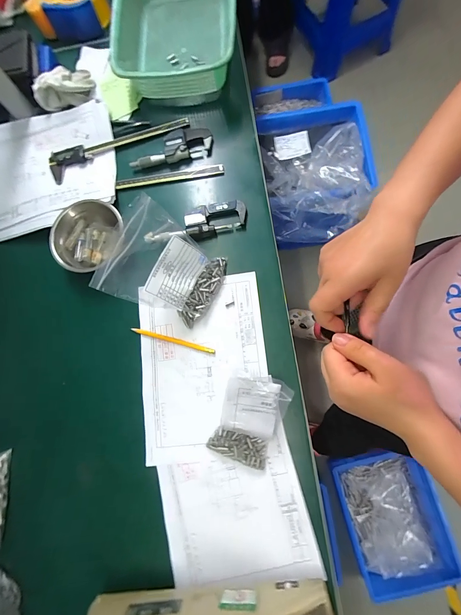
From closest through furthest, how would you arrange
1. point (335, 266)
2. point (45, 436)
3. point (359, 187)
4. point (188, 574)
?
point (335, 266) → point (188, 574) → point (45, 436) → point (359, 187)

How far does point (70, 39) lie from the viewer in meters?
0.584

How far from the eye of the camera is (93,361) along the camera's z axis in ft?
1.796

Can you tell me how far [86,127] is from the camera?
0.554 metres

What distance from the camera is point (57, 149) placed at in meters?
0.554

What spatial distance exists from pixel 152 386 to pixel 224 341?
0.464 ft

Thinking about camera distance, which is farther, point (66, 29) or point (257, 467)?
point (66, 29)

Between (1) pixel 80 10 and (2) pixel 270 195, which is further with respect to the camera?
(2) pixel 270 195

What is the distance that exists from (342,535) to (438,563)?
0.929 ft

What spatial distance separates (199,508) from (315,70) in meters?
1.647

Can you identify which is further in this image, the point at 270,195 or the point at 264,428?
the point at 270,195

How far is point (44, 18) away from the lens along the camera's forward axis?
0.542 meters

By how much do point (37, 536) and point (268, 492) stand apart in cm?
37.4

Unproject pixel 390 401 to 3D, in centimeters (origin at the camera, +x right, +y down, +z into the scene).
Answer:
(13.2, 7.8, 24.4)

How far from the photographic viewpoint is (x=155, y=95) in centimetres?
54.0

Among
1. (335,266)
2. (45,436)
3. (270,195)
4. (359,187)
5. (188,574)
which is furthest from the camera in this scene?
(270,195)

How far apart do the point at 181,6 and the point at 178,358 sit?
0.679 meters

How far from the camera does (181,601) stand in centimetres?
39.2

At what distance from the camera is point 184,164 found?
550 mm

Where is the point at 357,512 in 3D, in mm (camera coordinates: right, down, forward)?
(443, 718, 1033)

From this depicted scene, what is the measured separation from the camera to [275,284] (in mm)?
509

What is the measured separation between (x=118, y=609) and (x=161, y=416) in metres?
0.243

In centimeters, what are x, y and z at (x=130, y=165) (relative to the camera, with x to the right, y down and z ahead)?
(-18.4, -26.0, 54.2)
